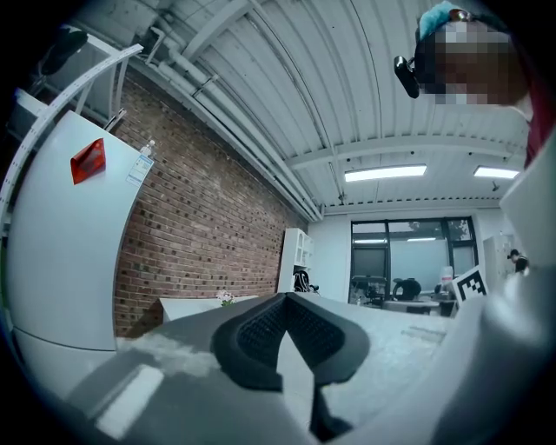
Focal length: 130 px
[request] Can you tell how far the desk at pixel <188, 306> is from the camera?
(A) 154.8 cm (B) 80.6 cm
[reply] (B) 80.6 cm
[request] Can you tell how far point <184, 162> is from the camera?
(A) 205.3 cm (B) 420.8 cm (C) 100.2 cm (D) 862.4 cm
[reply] (C) 100.2 cm
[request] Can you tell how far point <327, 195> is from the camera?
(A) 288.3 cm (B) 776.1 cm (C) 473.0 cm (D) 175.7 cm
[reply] (A) 288.3 cm
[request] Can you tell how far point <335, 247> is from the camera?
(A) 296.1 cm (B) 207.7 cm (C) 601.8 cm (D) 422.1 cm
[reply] (A) 296.1 cm
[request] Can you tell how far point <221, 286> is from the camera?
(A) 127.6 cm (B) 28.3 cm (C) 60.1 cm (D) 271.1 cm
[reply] (A) 127.6 cm
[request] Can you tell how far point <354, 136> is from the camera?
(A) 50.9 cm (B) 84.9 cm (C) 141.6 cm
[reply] (C) 141.6 cm
